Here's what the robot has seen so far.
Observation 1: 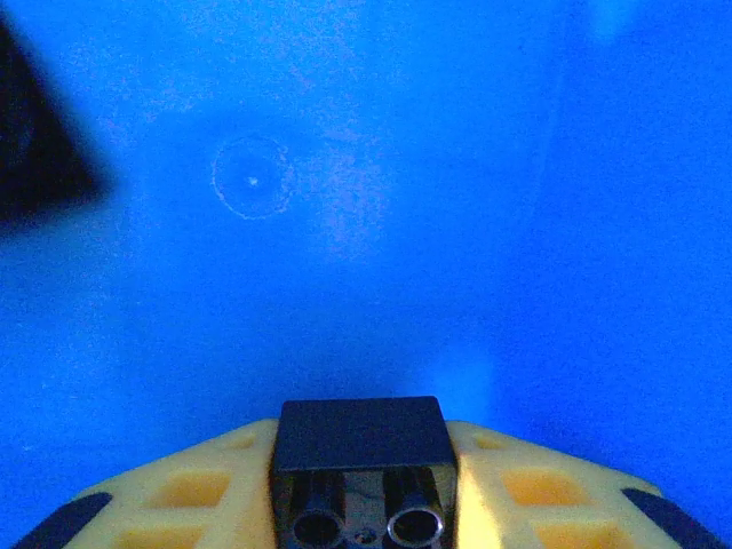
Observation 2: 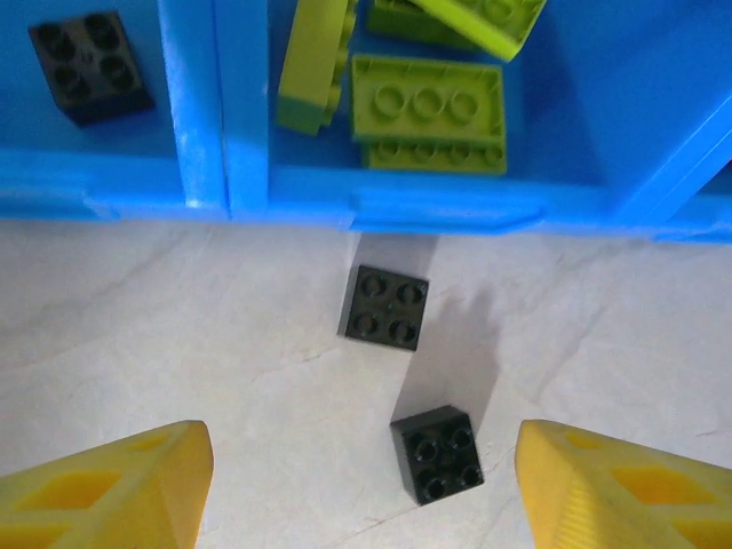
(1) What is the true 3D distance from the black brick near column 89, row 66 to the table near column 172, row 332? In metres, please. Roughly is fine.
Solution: 0.11
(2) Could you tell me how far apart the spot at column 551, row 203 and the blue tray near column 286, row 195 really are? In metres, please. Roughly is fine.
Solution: 0.10
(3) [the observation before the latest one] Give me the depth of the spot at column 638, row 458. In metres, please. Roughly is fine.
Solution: 0.07
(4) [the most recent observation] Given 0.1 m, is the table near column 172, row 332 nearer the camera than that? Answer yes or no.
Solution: no
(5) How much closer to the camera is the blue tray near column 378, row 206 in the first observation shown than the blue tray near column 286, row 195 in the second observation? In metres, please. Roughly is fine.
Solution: 0.04
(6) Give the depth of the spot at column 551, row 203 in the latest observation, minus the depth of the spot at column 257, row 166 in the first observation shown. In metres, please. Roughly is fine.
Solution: 0.07
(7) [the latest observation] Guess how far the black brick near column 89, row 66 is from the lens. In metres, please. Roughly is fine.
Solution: 0.17
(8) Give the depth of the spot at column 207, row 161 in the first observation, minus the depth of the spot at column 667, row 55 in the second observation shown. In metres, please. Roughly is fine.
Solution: -0.06
